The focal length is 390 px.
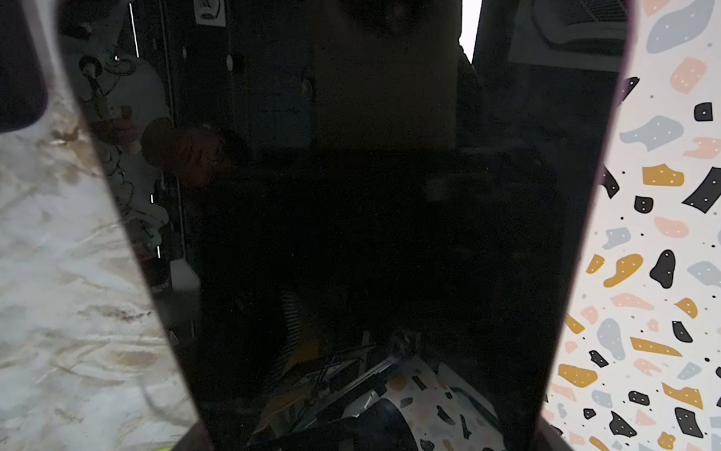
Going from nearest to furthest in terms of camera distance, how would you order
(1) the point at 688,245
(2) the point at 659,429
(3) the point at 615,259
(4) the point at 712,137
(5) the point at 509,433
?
1. (5) the point at 509,433
2. (4) the point at 712,137
3. (1) the point at 688,245
4. (3) the point at 615,259
5. (2) the point at 659,429

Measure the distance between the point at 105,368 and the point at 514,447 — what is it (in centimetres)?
20.6

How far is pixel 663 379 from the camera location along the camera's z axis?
526 millimetres

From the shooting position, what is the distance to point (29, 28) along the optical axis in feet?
0.411

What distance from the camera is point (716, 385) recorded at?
481 mm

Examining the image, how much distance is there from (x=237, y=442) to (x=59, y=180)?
0.411ft

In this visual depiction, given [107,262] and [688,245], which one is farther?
[688,245]

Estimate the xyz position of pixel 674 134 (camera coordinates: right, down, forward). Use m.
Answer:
(0.347, -0.094, 0.415)

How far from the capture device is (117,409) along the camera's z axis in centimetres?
22.3

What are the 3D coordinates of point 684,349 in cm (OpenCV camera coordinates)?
(42.1, 14.9, 49.2)

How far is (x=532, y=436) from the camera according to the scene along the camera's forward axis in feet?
0.257

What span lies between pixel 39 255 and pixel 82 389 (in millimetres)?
79

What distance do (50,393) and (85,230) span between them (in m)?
0.081

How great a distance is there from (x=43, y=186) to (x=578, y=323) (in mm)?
648

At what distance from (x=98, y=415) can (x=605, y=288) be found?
581 mm

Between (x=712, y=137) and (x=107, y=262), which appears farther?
(x=712, y=137)

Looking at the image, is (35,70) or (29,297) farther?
(29,297)

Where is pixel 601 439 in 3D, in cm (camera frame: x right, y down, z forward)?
(40.2, 33.2, 63.9)

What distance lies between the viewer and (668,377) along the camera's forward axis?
1.705 feet

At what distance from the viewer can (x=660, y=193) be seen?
445 millimetres

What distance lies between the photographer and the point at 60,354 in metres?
0.185

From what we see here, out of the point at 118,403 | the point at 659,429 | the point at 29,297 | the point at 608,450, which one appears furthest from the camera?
the point at 608,450

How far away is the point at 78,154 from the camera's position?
0.497 feet
